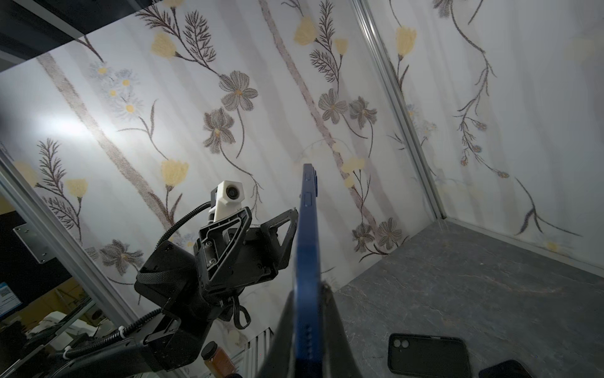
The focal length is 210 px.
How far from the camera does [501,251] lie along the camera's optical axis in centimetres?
55.5

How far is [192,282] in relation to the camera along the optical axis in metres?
0.296

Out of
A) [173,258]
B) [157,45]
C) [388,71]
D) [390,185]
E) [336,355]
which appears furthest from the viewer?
[390,185]

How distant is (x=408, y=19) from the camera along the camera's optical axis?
565mm

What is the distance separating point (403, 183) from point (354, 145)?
23.2 cm

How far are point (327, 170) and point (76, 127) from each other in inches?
27.02

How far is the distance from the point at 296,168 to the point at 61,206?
638 mm

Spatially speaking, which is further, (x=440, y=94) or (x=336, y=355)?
(x=440, y=94)

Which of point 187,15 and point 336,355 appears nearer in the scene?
point 336,355

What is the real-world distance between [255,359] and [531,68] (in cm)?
94.0

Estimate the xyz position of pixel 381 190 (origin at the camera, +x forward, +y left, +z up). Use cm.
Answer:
(77.1, -25.9, -2.9)

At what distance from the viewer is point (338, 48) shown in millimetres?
673

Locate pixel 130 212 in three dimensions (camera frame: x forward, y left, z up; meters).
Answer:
(0.598, 0.505, -0.081)

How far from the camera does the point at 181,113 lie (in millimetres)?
596

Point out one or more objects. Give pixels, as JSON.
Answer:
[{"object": "phone", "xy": [307, 236]}]

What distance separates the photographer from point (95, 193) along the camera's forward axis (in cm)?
57.6

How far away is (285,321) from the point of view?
2.90 inches

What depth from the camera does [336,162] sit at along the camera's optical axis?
722mm
